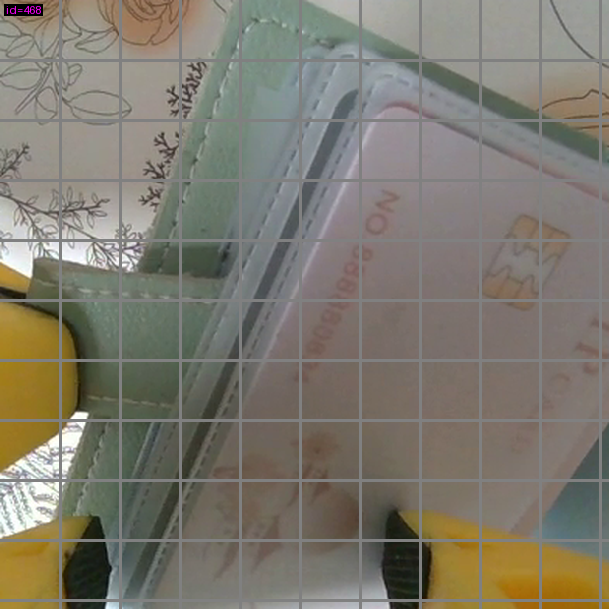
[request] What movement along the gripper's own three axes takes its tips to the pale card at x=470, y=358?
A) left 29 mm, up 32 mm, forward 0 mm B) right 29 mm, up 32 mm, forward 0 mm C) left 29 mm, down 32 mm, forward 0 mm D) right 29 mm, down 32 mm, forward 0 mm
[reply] B)
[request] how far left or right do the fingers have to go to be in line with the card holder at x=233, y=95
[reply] Left 2 mm.
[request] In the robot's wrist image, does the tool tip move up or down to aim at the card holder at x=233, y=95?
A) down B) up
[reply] B)
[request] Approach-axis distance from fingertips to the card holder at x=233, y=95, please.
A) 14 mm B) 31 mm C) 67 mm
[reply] A)
